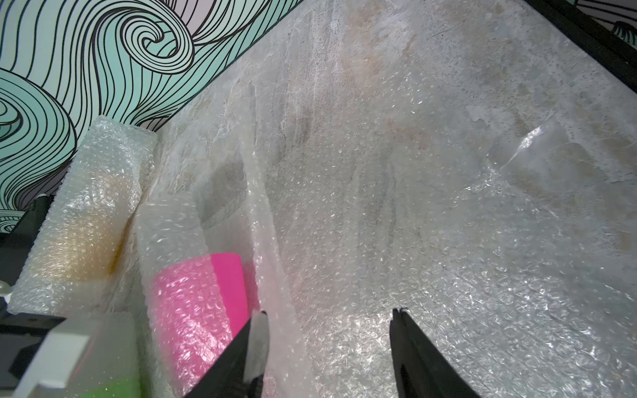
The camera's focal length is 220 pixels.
The bubble wrap located at column 431, row 224 appears at a camera distance of 20.6 centimeters.
Comparing how far the spot at column 226, row 90 and the spot at column 543, row 266 are from the camera, the farther is the spot at column 226, row 90.
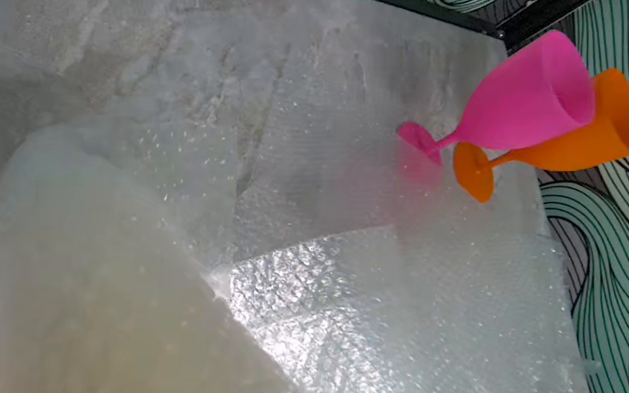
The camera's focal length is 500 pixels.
The spot at column 219, row 249 appears at a camera distance of 38.7 centimeters.
Comparing how far the spot at column 553, row 12 and the spot at column 459, row 287 are from the camera, the farther is the spot at column 553, row 12.
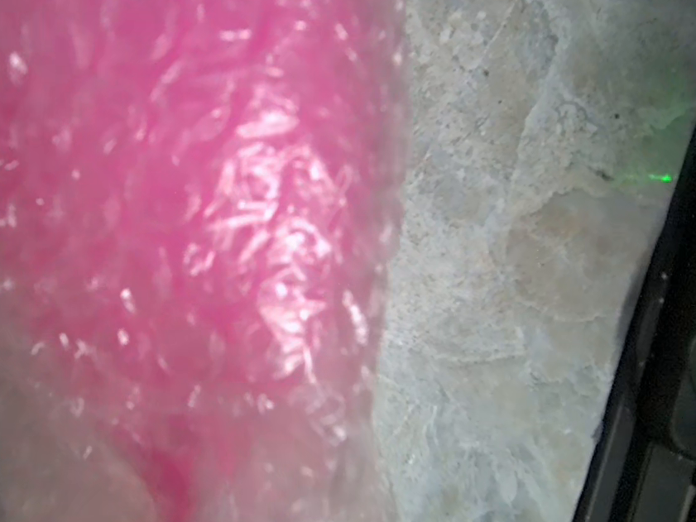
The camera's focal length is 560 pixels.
The spot at column 606, row 462 appears at a camera distance of 21.9 centimeters.
Comparing how far the spot at column 659, row 211 and the spot at column 494, row 510 are from the camera, the farther is the spot at column 659, row 211.
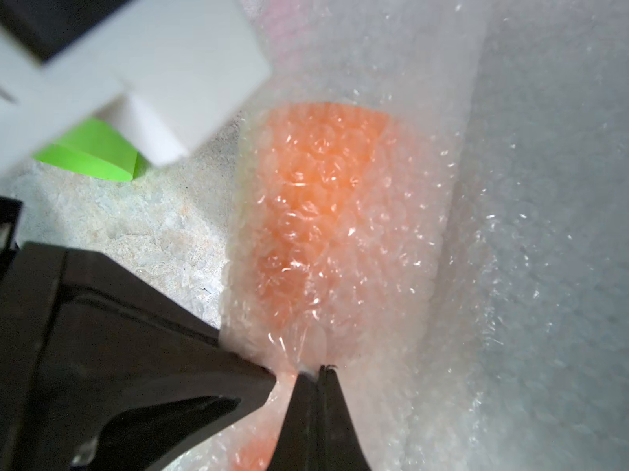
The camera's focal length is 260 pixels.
The spot at column 490, row 369 appears at a camera distance of 14.2 centimeters.
Comparing how far the spot at column 200, row 220 and the spot at column 556, row 130 are from the camera, the farther is the spot at column 200, row 220.
